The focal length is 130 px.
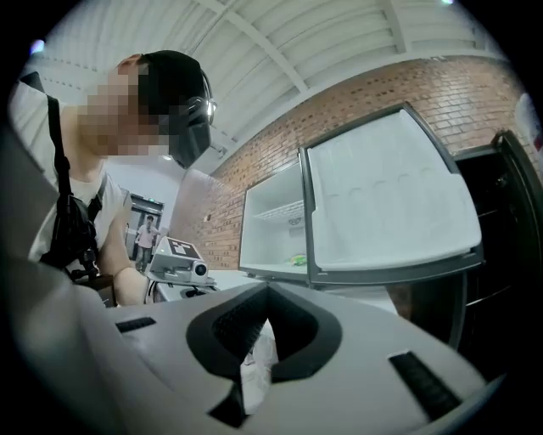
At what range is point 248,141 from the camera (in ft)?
5.550

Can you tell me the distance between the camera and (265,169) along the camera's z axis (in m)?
1.224

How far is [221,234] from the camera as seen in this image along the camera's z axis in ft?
4.925

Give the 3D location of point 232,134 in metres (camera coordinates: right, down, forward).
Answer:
(-0.655, -1.503, 2.008)

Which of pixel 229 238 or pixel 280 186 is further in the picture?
pixel 229 238

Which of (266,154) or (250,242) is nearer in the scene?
(250,242)

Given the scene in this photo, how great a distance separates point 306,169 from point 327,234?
0.658 feet

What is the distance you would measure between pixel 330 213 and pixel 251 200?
19.39 inches

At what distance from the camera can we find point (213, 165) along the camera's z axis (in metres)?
2.290

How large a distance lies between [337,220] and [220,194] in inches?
71.95

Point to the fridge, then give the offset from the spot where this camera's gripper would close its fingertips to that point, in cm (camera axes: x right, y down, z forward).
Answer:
[272,223], offset (2.5, -2.9, 64.3)

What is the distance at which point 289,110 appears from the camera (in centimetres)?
121.6

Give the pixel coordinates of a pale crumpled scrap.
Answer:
[258, 375]

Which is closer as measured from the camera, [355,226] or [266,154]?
[355,226]

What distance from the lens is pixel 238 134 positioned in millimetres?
1986

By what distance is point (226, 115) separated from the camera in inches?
65.43

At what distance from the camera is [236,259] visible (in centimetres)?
117.1

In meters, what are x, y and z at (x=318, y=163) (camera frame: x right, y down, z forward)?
(0.139, -0.158, 0.337)

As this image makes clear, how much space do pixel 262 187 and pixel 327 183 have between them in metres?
0.399
